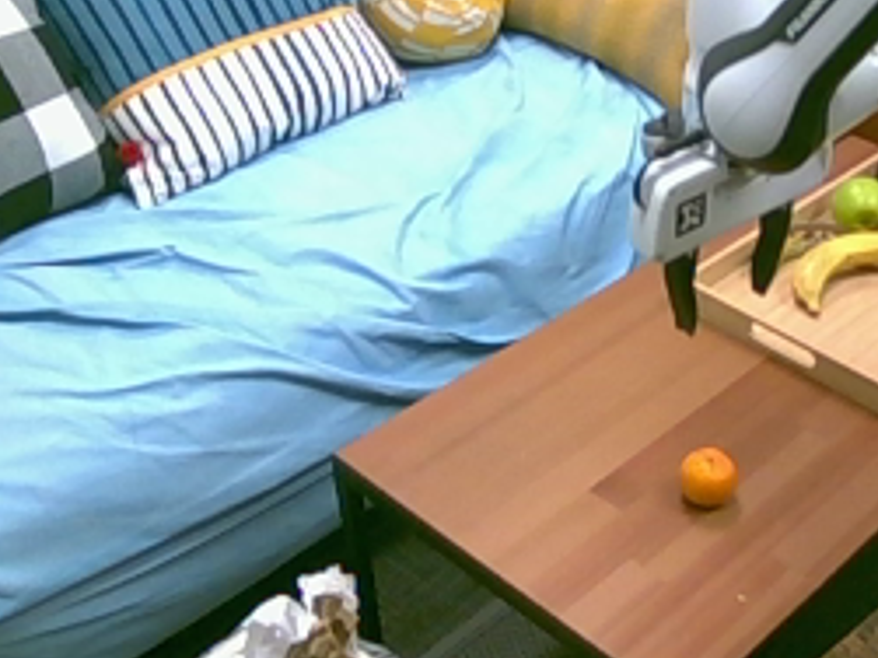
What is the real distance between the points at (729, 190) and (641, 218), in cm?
7.9
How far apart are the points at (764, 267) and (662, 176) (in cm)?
19.0
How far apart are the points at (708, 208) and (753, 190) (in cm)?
5.1
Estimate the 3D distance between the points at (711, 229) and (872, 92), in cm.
20.1
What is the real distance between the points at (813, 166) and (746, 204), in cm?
7.7
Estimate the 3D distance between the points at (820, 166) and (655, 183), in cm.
18.2
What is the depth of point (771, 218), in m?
1.17
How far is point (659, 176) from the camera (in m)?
1.05
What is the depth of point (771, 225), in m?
1.18
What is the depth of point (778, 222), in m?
1.18
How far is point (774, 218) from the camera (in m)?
1.17
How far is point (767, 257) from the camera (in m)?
1.20
